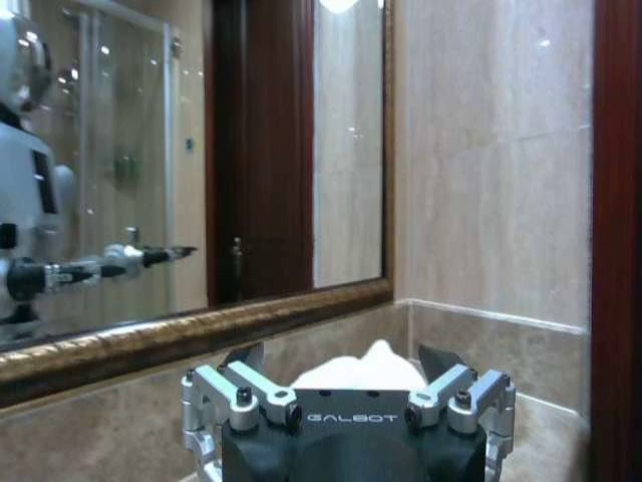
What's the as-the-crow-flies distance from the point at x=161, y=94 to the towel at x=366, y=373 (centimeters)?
194.2
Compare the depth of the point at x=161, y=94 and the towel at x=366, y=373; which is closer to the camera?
towel at x=366, y=373
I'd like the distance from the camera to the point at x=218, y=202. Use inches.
62.5
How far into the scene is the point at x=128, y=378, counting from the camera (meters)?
0.406
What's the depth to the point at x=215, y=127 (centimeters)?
158.1
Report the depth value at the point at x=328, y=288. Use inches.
25.4
